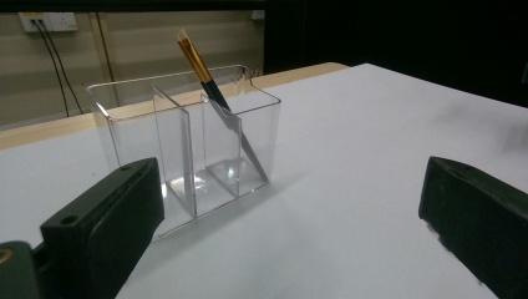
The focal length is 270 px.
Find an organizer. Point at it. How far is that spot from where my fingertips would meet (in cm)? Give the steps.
Where the fingertips would meet: pixel (287, 167), depth ≈ 11.4 cm
Organizer: pixel (166, 123), depth ≈ 16.0 cm
Forward = object depth − fingertip depth = 16.0 − 11.4 = 4.6 cm
Right of the fingertips ≈ -6.8 cm
Down from the fingertips ≈ -2.3 cm
Straight-line distance = √(forward² + right² + down²) = √(4.6² + (-6.8)² + (-2.3)²) = 8.5 cm
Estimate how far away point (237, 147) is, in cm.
21.1
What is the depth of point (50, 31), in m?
1.079
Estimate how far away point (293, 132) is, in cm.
35.7
